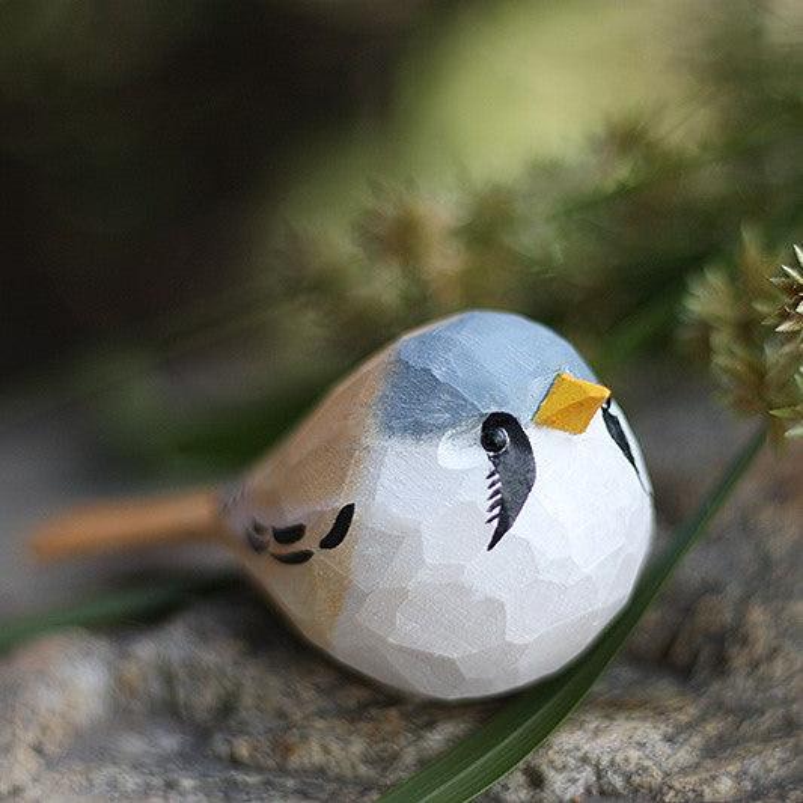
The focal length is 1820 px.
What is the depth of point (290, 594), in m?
0.246
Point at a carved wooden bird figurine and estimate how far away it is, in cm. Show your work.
Location: (433, 509)
Edge pixels: (44, 555), (650, 487)
Size in pixels = √((650 − 44)² + (555 − 487)²) = 610 px
Real size ≈ 7.8 cm
Distance from the camera = focal length × real size / size in pixels = 1820 × 7.8 / 610 = 23.3 cm
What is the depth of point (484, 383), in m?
0.232
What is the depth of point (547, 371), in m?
0.235
